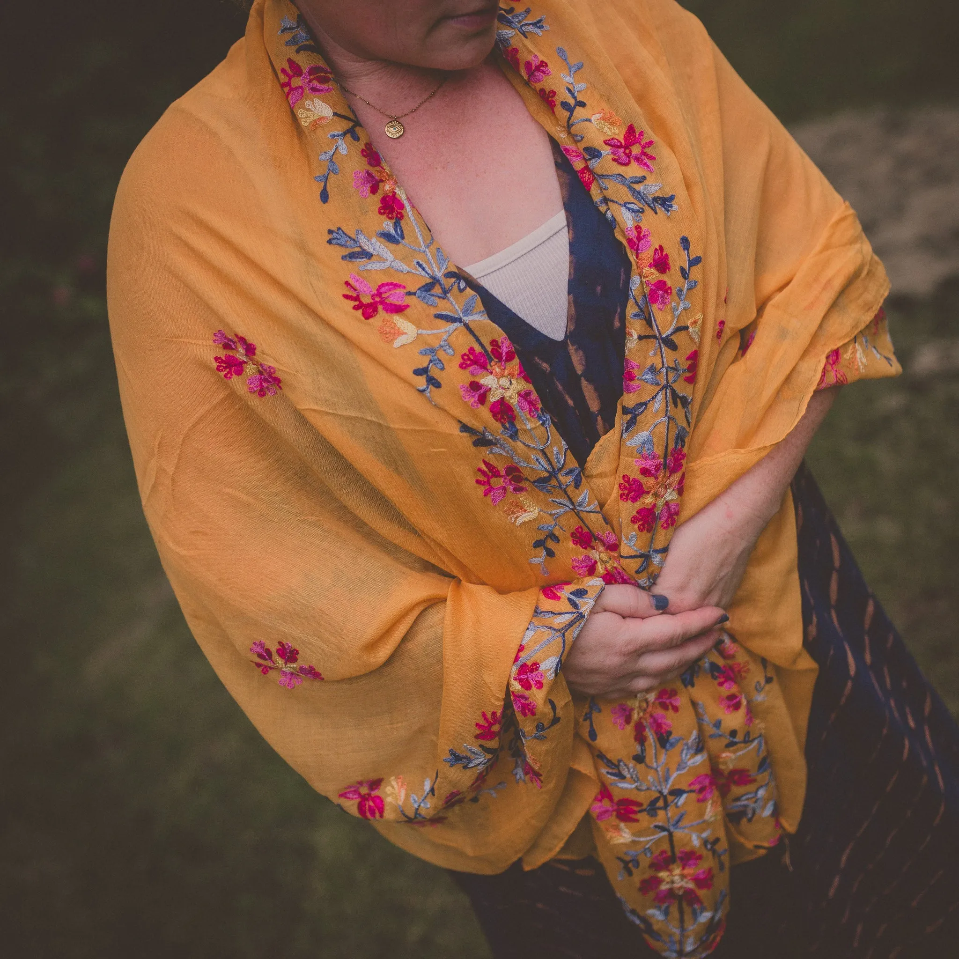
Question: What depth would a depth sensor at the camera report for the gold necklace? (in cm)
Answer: 119.6 centimeters.

